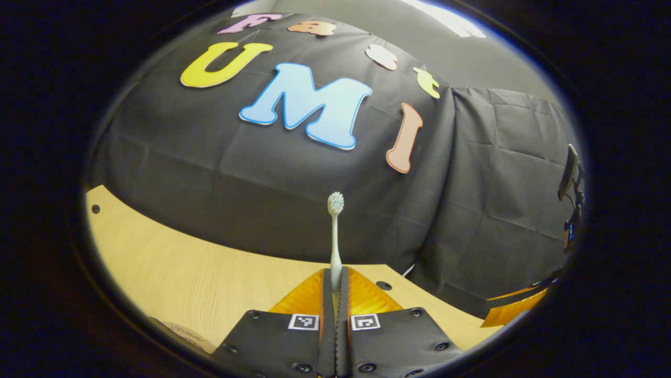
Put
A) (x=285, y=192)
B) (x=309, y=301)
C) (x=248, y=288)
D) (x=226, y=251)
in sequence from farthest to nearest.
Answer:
(x=285, y=192) → (x=226, y=251) → (x=248, y=288) → (x=309, y=301)

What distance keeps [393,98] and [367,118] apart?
8.93 inches

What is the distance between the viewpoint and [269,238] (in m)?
0.545

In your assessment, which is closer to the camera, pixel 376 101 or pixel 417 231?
pixel 376 101

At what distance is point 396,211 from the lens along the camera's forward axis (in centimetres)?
74.0

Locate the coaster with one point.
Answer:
[184, 332]

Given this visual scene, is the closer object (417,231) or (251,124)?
(251,124)

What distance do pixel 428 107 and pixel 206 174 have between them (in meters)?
1.127

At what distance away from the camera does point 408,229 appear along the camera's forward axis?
79.5 centimetres

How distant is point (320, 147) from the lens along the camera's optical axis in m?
0.563

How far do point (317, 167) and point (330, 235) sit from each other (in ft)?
0.976

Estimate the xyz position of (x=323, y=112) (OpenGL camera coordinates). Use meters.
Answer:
(-0.044, 0.339, -0.548)

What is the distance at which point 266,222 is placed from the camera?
0.534 m

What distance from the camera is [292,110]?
507 mm

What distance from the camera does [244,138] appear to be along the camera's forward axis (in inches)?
18.16

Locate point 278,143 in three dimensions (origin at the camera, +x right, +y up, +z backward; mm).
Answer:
(-188, 189, -508)

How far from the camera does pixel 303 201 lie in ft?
1.874

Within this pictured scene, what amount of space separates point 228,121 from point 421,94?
3.219 feet
